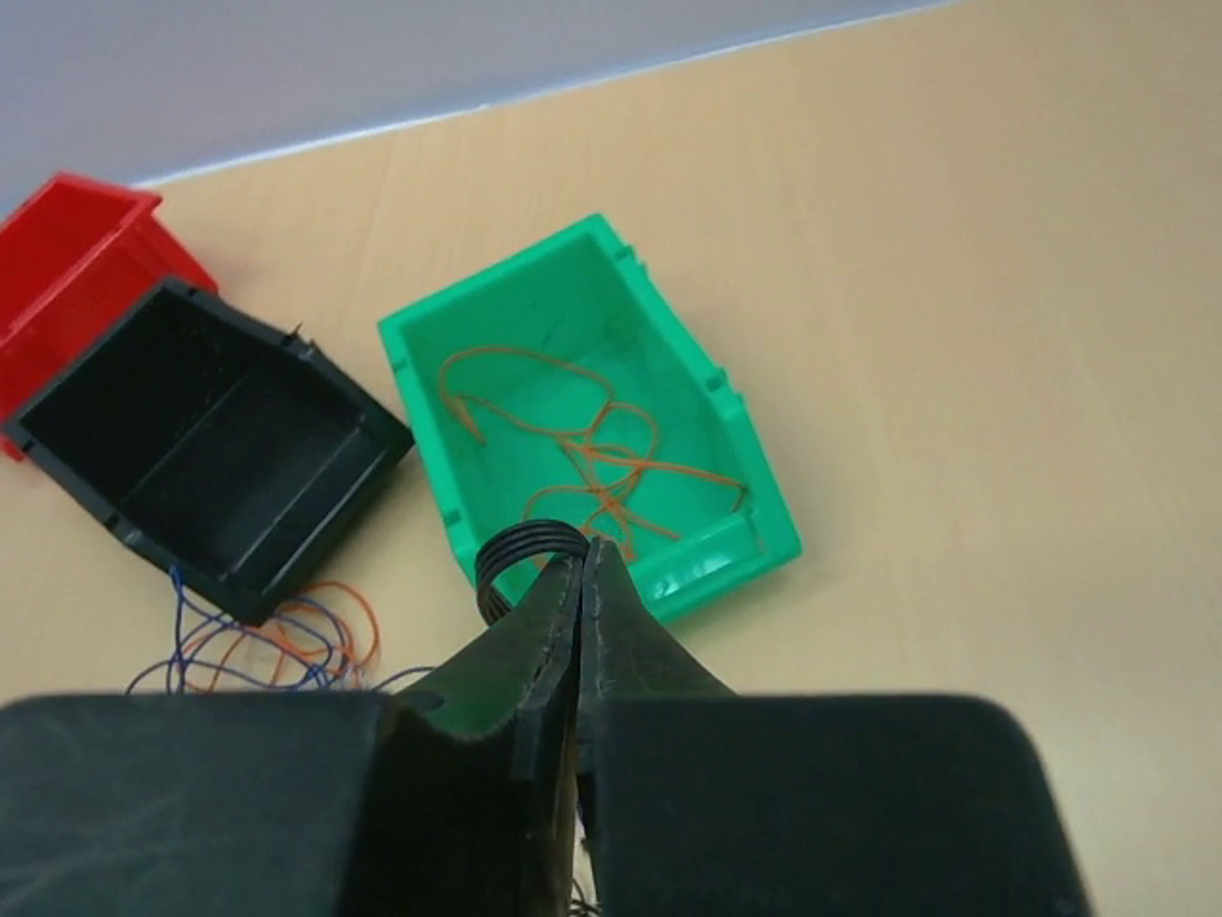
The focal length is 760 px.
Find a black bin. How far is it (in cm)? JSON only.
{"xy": [205, 430], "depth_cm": 45.8}
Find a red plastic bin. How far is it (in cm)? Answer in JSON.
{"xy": [111, 258], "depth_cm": 46.0}
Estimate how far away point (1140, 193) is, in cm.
38.5
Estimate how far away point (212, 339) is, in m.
0.446
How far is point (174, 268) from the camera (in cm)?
49.5
